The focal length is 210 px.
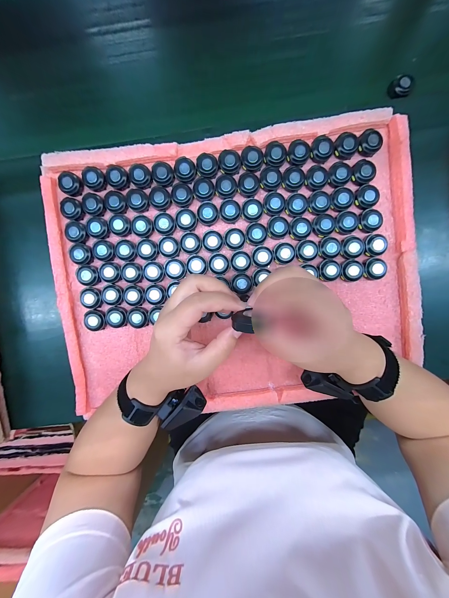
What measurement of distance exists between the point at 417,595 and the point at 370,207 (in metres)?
0.36

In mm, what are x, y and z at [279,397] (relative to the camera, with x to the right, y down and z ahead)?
(78, 139, 298)

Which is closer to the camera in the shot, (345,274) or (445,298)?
(345,274)

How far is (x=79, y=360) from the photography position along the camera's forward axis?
12.06 inches

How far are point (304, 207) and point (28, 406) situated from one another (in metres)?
0.51

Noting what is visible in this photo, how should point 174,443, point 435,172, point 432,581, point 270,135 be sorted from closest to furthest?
1. point 432,581
2. point 270,135
3. point 435,172
4. point 174,443

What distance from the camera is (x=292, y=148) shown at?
0.28 metres

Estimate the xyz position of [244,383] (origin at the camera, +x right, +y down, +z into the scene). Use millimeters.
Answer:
(29, 123, 309)

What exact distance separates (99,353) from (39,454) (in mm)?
501

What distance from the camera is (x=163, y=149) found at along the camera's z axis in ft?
0.93

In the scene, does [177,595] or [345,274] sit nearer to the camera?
[177,595]

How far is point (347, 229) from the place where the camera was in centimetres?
28.5

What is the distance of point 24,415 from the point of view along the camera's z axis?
332mm

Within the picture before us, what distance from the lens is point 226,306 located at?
0.18 m

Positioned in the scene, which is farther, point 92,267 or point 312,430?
point 312,430

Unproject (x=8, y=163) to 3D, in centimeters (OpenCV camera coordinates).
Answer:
(-35.5, -22.3, 34.7)

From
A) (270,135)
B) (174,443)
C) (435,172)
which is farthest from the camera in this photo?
(174,443)

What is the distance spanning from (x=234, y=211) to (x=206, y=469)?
0.33 meters

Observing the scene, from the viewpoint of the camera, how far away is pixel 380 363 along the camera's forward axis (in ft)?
0.72

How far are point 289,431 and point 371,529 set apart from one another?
16.0cm

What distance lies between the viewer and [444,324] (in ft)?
1.07

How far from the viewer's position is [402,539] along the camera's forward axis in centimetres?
17.8

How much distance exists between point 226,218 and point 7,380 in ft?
1.37
